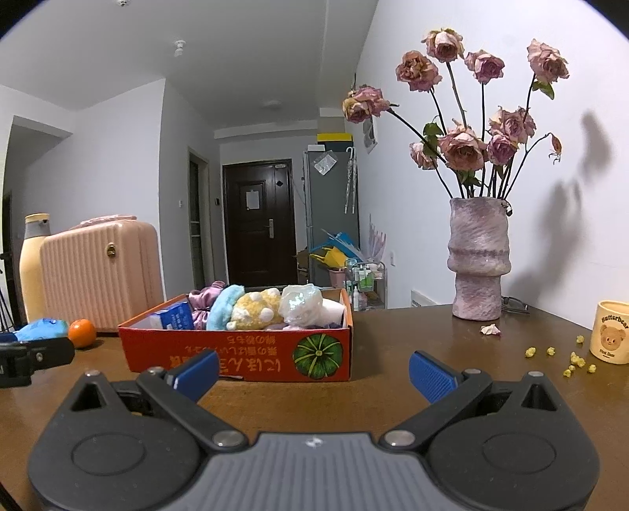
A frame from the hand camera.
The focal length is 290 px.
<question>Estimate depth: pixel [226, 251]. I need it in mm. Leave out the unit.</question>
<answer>4805</answer>
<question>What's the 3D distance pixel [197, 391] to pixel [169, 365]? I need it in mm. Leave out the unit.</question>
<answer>292</answer>
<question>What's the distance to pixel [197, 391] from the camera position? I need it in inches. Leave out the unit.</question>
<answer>4.3</answer>
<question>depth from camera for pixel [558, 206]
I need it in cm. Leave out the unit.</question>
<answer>45.6</answer>
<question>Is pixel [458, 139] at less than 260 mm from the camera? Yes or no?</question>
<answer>no</answer>
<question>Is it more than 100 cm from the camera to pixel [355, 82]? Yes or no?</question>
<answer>yes</answer>
